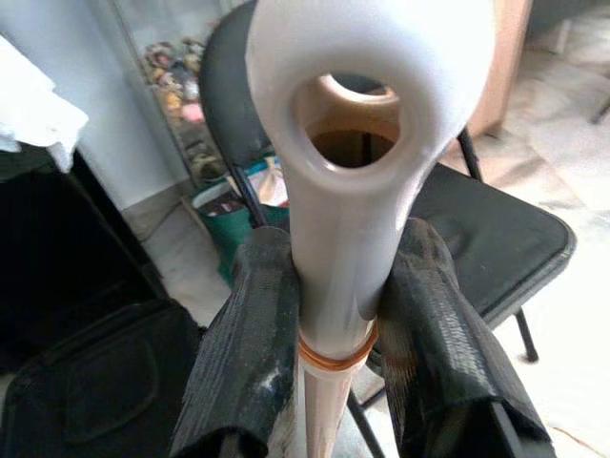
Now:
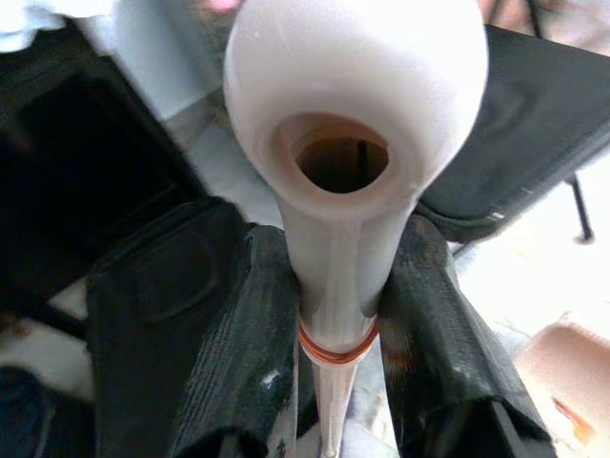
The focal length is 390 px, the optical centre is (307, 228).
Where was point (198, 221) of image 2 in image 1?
[145, 325]
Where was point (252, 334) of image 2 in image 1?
on the gripper
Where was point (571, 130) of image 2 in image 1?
[500, 273]
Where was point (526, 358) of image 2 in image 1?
out of view
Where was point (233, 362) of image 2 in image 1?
on the gripper
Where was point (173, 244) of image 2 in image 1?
[115, 349]
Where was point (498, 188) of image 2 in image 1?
hidden
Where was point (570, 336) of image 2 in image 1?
out of view
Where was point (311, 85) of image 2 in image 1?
moved
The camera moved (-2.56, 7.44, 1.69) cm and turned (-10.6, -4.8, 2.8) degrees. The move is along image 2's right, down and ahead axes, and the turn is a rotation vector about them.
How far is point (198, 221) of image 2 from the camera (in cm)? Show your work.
In image 1: (145, 325)
Lens distortion: small
Corrected for the turn = (145, 325) rotated by (10.6, 4.8, -2.8) degrees = (189, 256)
Shift in y = 256 - 221 = 35 px
Pixels from centre = 256 - 228 = 28 px
Depth = (focal length * move down - pixels from centre * move ahead) / shift = (390 * 7.44 - 28 * 1.69) / 35 = (2901.6 - 47.32) / 35 = 2854.28 / 35 = 81.6 cm
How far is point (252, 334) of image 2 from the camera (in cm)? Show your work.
In image 1: it moves with the camera, so can't triangulate
Depth by eye ~ 6.2 cm
